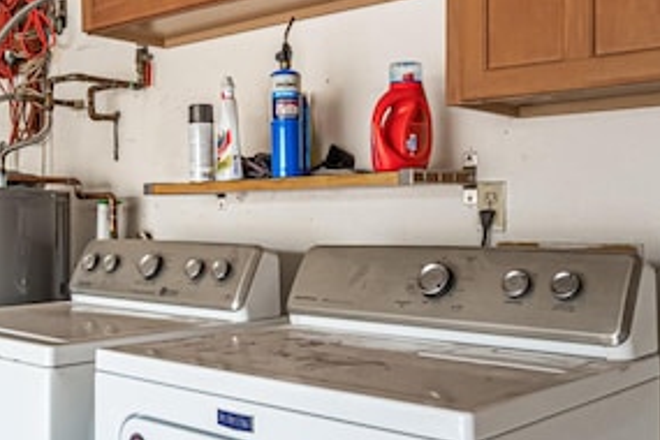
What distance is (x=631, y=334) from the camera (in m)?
1.47

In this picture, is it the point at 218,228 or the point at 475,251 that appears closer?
the point at 475,251

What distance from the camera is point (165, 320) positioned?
1.99 meters

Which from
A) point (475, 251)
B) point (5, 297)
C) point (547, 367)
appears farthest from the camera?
point (5, 297)

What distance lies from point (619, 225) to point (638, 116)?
0.22 metres

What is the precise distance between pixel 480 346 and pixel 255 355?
1.37 ft

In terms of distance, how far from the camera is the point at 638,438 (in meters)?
1.51

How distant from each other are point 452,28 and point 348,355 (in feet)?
2.11

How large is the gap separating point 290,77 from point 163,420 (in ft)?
3.28

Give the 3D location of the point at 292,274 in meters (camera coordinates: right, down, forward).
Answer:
(-0.10, 0.14, 2.22)

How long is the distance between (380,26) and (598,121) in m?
0.59

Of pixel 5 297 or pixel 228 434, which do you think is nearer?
pixel 228 434

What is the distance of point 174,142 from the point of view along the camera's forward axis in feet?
8.36

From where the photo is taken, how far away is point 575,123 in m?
1.79

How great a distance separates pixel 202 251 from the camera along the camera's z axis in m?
2.08

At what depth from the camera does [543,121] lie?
1836 mm

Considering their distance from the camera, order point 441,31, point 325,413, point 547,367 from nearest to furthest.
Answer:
1. point 325,413
2. point 547,367
3. point 441,31

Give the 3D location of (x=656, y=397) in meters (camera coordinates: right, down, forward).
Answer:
(0.58, 0.32, 1.57)

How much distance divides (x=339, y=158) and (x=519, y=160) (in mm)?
433

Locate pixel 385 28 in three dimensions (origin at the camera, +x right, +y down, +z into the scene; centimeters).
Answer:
(13, -47, 208)

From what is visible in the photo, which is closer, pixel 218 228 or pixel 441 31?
pixel 441 31

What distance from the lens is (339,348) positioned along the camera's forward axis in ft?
5.15

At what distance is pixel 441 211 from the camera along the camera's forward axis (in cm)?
198
